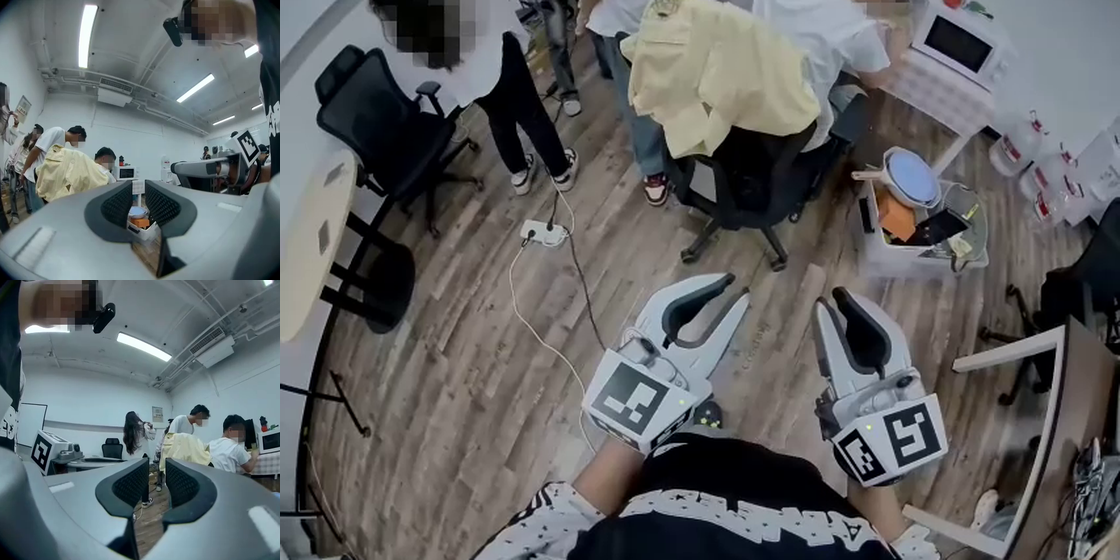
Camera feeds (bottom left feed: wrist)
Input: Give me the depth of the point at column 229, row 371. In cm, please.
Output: Roughly 129.2 cm.
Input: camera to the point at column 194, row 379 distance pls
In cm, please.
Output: Roughly 234.8 cm.
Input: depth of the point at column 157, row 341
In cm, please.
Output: Roughly 174.3 cm.
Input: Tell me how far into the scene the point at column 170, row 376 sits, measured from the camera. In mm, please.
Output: Roughly 2603 mm.
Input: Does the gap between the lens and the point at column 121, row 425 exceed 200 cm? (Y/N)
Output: Y.
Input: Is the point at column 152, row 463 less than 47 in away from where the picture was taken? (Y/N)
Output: N.
